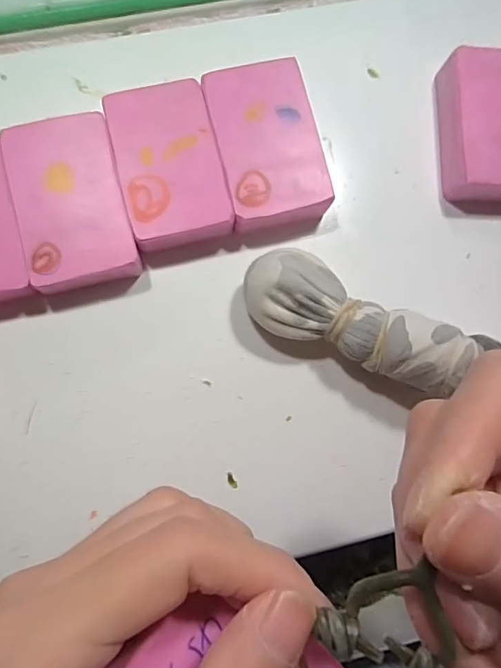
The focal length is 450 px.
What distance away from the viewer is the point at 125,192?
0.618ft

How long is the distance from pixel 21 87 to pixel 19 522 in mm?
197

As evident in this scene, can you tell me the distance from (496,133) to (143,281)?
0.171 m

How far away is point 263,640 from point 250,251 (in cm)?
15.6

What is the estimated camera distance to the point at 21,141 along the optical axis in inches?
7.30

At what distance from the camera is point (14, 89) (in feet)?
0.681

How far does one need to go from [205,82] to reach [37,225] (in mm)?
96

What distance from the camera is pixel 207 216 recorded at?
192 millimetres

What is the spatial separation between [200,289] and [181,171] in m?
0.052

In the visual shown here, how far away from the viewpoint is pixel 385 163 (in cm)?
22.4

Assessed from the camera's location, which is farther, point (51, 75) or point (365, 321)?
point (51, 75)

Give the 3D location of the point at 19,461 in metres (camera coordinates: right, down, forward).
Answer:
(-0.099, 0.054, 0.190)

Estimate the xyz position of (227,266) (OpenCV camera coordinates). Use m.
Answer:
(-0.011, -0.031, 0.210)

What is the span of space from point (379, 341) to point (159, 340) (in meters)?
0.094

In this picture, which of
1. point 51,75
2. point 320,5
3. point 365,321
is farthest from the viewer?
point 320,5

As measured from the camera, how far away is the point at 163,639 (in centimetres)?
10.9

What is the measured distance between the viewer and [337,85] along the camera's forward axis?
22.6 centimetres

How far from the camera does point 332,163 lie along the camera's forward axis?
0.724 feet

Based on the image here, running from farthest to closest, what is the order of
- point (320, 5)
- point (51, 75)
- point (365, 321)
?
point (320, 5) > point (51, 75) > point (365, 321)

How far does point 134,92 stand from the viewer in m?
0.197

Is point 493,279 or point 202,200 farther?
point 493,279

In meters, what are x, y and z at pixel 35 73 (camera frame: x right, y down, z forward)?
(-0.103, -0.124, 0.211)
